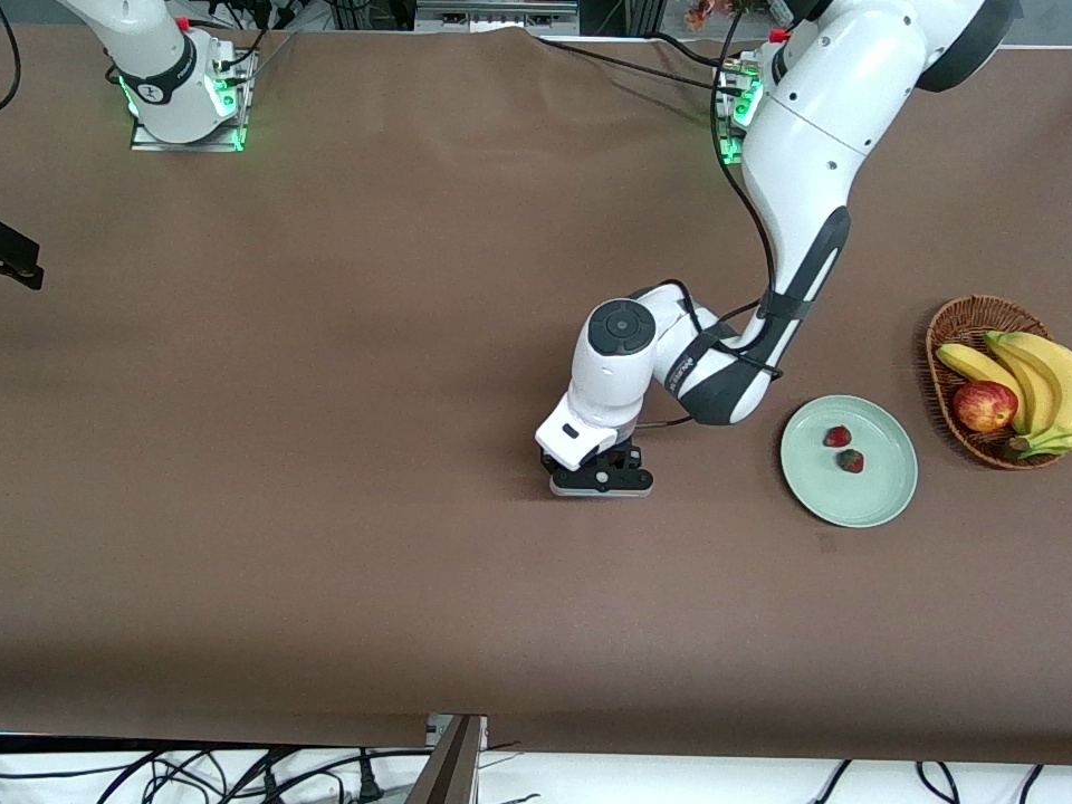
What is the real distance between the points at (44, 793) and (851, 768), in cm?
105.1
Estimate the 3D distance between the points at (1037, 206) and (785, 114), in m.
0.86
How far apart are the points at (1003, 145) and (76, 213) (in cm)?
158.5
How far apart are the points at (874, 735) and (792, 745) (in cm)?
11.1
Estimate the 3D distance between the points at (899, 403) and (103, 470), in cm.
119.9
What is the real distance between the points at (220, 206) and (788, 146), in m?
0.91
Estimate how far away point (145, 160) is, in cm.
124.8
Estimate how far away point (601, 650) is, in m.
0.99
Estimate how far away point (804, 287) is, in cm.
70.6
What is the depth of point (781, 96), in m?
0.68
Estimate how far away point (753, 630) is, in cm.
100.4
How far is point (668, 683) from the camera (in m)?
0.98
